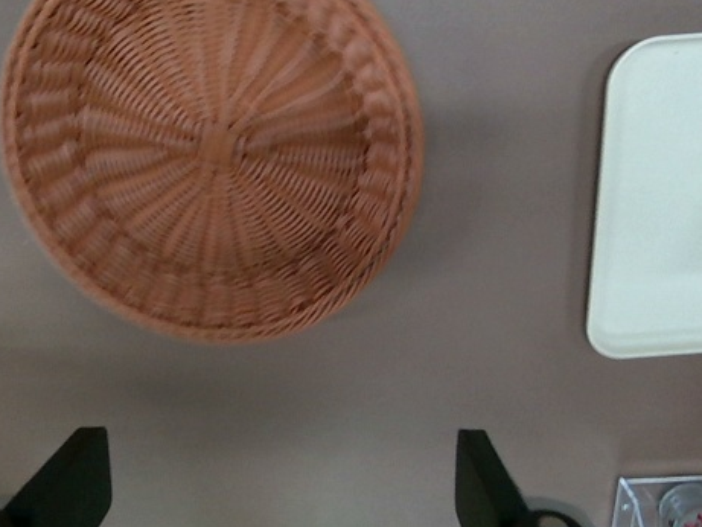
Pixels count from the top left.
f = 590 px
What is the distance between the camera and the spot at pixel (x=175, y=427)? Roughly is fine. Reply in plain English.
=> From the viewpoint of this photo, the spot at pixel (x=175, y=427) is 56 centimetres away.
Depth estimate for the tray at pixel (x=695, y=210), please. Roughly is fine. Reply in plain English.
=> The camera sees the tray at pixel (x=695, y=210) at a depth of 48 centimetres.
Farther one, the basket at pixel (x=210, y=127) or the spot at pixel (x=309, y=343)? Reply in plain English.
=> Of the two, the basket at pixel (x=210, y=127) and the spot at pixel (x=309, y=343), the farther is the spot at pixel (x=309, y=343).
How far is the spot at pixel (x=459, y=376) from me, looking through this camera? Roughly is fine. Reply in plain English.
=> The spot at pixel (x=459, y=376) appears at a camera distance of 54 centimetres.
